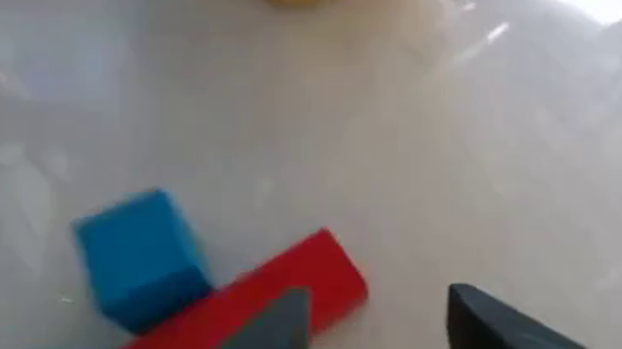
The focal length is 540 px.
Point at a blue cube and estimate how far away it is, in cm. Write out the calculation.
Pixel: (136, 239)
Edge pixels: (116, 206), (166, 318)
Size in pixels = √((166 − 116)² + (318 − 206)²) = 123 px
Physical size ≈ 3.5 cm
Depth = focal length × physical size / size in pixels = 540 × 3.5 / 123 = 15.4 cm
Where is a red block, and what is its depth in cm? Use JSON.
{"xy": [315, 268], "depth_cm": 16.0}
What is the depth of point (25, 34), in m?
0.232
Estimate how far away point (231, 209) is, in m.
0.187
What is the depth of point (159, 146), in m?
0.201
